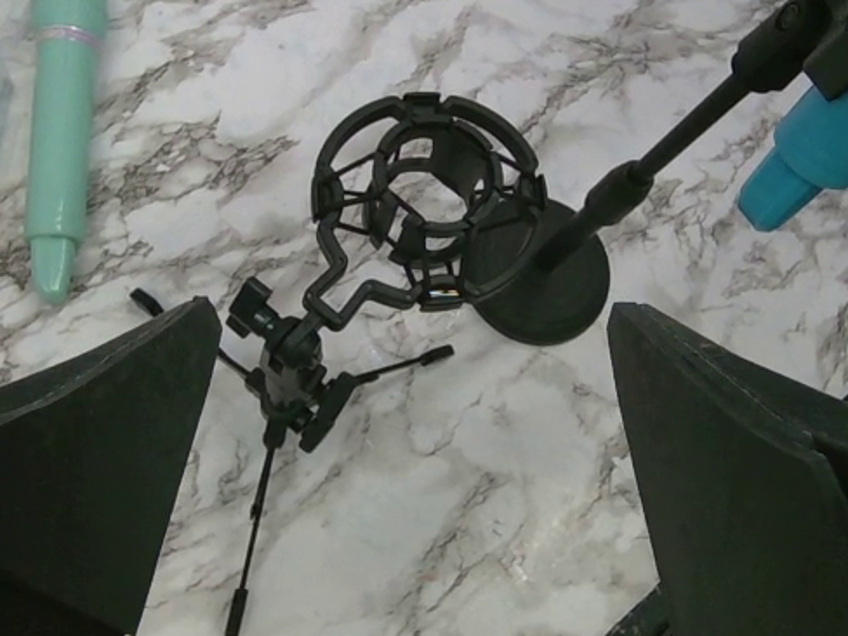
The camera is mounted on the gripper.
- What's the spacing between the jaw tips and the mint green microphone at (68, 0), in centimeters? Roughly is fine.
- The straight-line distance between the gripper tips and the mint green microphone at (68, 0) is 41 cm.
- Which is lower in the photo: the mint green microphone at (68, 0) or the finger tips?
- The finger tips are lower in the photo.
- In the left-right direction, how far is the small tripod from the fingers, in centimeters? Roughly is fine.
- The left/right displacement of the small tripod relative to the tool tip is 5 cm to the left.
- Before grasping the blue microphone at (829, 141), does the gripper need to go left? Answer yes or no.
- No
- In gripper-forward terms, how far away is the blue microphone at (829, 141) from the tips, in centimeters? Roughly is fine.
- Counting only the direction the gripper points, the blue microphone at (829, 141) is ahead of the jaw tips by 8 cm.
